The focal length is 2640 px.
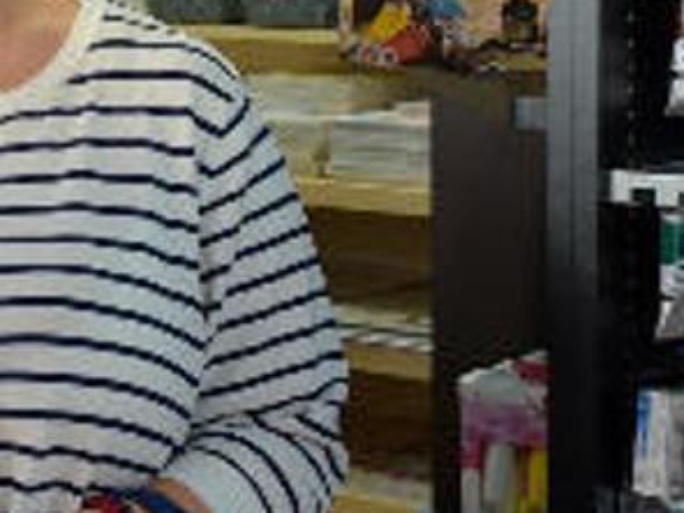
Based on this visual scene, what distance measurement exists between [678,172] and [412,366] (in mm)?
1587

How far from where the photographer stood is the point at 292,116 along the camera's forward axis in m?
4.42

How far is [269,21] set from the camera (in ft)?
15.3

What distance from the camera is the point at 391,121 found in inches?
167

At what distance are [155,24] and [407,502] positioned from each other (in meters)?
2.53

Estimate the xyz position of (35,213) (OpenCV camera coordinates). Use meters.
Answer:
(-0.20, -0.03, 1.76)

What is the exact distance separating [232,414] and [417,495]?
8.40ft

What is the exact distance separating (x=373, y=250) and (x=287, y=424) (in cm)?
297

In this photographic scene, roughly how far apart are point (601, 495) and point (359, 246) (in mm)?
2054

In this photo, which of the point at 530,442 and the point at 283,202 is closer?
the point at 283,202

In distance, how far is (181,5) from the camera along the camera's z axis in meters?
4.82

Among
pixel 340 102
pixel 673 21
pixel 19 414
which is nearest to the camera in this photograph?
pixel 19 414

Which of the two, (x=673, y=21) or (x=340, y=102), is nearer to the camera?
(x=673, y=21)

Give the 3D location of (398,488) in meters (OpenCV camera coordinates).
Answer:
(0.10, 0.39, 4.45)

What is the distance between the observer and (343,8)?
10.5 ft

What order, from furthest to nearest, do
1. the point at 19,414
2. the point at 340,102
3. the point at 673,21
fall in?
the point at 340,102
the point at 673,21
the point at 19,414

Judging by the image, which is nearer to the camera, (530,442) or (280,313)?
(280,313)

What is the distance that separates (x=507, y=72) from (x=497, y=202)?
522 millimetres

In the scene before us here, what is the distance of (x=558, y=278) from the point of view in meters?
2.83

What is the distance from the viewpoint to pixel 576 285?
2.81 metres

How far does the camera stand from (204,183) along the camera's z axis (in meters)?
1.84

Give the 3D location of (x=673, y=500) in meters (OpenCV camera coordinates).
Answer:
(0.35, 0.26, 2.82)

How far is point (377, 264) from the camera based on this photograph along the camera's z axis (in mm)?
4817
